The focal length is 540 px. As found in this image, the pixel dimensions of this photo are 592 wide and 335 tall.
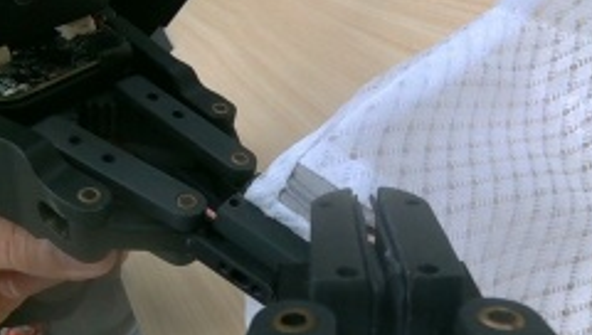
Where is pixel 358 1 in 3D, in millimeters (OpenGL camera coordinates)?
(34, 88, -289)

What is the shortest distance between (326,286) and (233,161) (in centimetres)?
6.6

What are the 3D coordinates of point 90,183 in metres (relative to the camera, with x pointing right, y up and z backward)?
(-0.044, -0.004, -0.115)

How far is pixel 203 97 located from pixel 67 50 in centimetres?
3.6

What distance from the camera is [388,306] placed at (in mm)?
79

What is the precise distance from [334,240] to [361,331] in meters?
0.016

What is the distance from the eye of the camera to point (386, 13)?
26.9 centimetres

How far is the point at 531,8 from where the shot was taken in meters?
0.179

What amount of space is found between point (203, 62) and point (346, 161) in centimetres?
26.3

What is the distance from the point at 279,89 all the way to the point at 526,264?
0.179 metres

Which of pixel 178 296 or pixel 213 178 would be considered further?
pixel 178 296

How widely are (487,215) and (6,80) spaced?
12.8 centimetres

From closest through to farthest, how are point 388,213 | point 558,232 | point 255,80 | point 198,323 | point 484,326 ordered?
point 484,326, point 388,213, point 558,232, point 198,323, point 255,80

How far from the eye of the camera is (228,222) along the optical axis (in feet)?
0.421

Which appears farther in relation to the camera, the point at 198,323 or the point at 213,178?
the point at 198,323

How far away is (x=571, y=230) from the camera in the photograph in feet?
0.501

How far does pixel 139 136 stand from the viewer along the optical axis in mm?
144

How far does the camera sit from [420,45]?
9.52 inches

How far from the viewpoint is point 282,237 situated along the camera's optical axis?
5.04 inches

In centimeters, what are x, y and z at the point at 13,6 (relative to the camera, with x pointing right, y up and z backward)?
(-6.6, 3.8, -13.0)

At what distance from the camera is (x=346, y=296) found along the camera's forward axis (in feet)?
0.243

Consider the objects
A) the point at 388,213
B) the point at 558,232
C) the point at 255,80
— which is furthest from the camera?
the point at 255,80

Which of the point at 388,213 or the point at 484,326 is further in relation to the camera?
the point at 388,213
